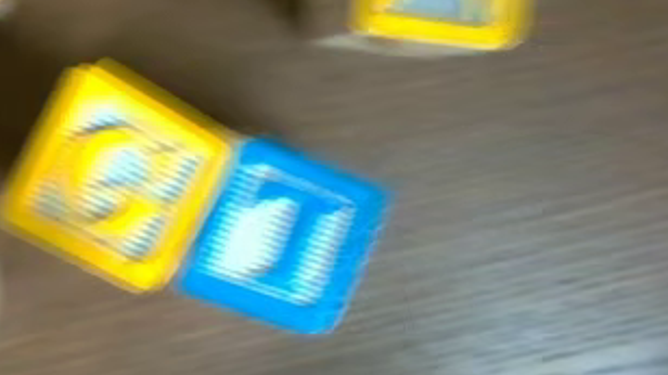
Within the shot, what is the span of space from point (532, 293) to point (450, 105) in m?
0.053

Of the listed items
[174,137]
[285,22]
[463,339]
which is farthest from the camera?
[463,339]

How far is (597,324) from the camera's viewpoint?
195 millimetres

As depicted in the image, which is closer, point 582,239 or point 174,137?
point 174,137

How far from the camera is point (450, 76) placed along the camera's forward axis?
0.557 ft

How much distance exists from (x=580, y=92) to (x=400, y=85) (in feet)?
0.151

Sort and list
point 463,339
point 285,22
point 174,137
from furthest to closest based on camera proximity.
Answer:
point 463,339, point 285,22, point 174,137

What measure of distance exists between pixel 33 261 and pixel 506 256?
0.368 feet

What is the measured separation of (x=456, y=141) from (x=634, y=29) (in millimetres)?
51

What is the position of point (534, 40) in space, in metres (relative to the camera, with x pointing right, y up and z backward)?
(0.045, 0.033, -0.176)

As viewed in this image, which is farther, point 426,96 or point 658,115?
point 658,115

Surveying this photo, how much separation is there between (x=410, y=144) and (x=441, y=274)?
0.033 metres

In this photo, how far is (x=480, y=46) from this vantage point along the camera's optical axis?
0.136m

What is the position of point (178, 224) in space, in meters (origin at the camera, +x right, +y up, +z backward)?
(-0.027, -0.006, -0.120)

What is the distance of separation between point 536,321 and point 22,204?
0.131 metres

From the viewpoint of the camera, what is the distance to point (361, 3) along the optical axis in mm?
127

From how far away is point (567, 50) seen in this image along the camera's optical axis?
18.0 cm

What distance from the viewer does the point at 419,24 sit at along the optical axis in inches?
5.15

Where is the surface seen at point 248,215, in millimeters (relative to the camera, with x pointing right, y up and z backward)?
(-15, -5, -125)

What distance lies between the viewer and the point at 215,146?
0.397 ft

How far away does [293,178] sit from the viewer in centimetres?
12.7

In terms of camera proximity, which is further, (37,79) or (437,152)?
(437,152)

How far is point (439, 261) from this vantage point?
0.176m
